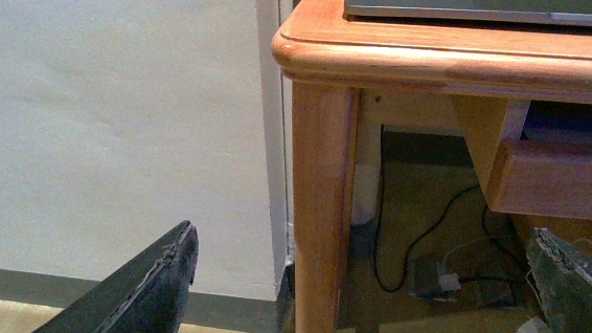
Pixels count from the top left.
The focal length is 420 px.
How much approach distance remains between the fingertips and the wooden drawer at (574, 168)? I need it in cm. 14.6 centimeters.
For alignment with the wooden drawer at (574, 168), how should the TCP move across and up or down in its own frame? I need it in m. Right by 0.151 meters; down by 0.071 meters.
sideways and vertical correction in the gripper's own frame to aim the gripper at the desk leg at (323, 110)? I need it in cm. Left by 0.9 centimeters; down by 4.9 centimeters.
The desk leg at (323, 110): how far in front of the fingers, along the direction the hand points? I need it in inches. 7.2 inches.
